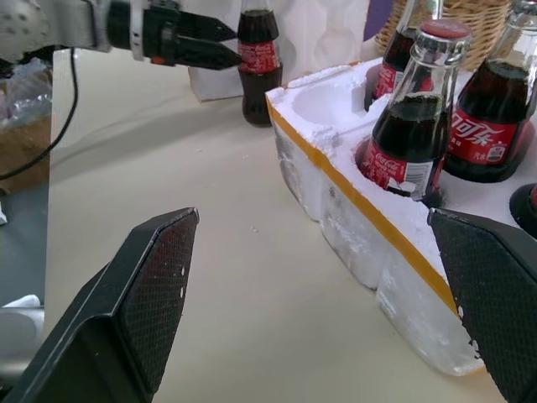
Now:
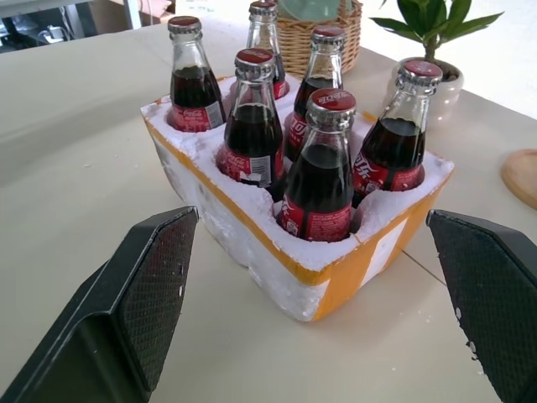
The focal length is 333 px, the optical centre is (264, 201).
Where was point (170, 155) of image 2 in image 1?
[297, 149]
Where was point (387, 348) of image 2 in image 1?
out of view
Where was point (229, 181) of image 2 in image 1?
[375, 189]
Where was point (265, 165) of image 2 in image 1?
[424, 174]
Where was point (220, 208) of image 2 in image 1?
[356, 219]
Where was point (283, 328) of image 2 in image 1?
[414, 374]
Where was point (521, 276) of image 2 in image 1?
on the gripper
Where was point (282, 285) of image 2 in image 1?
[437, 330]
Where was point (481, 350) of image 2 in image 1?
on the gripper
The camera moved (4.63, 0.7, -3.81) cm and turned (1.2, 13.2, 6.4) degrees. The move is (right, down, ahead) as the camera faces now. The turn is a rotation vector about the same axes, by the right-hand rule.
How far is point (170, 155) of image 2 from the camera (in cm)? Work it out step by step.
Match in image 1: (297, 149)
Lens distortion: small
Corrected for the turn = (297, 149) rotated by (-1.2, -13.2, -6.4) degrees = (214, 157)
Parallax in x = 214 - 170 = 44 px
Pixels from centre = 214 - 264 = -50 px
Depth = (focal length * move right - pixels from centre * move ahead) / parallax = (333 * 4.63 - (-50) * (-3.81)) / 44 = (1541.79 - 190.5) / 44 = 1351.29 / 44 = 30.7 cm
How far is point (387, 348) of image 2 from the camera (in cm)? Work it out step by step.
Match in image 1: out of view, so can't triangulate
Depth by eye ≈ 27.2 cm
